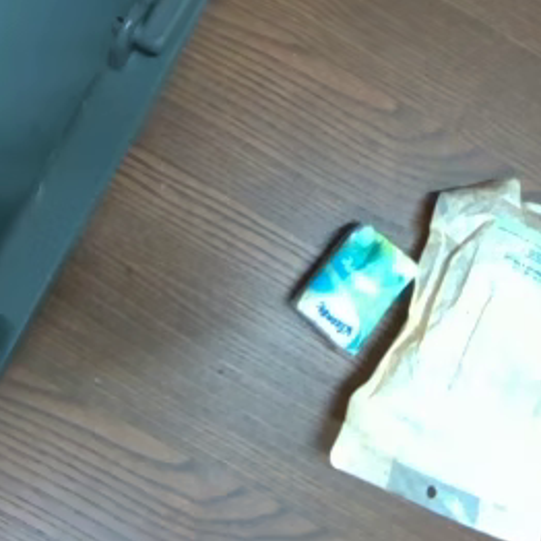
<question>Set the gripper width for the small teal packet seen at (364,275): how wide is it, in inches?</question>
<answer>Approximately 2.0 in.</answer>
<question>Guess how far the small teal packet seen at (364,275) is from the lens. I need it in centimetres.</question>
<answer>Approximately 44.0 cm.</answer>
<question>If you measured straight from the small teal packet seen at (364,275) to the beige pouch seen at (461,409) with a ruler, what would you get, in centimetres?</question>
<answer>Roughly 10.8 cm.</answer>
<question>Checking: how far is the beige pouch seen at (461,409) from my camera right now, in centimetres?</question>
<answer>The depth is 43.6 cm.</answer>
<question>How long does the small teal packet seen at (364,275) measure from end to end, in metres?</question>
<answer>0.074 m, roughly.</answer>
